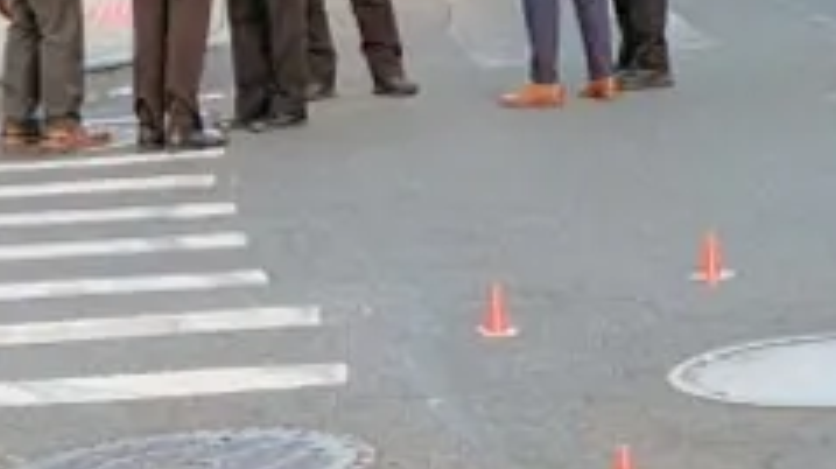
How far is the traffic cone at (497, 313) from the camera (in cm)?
781.2
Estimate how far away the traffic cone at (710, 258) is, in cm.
846.1
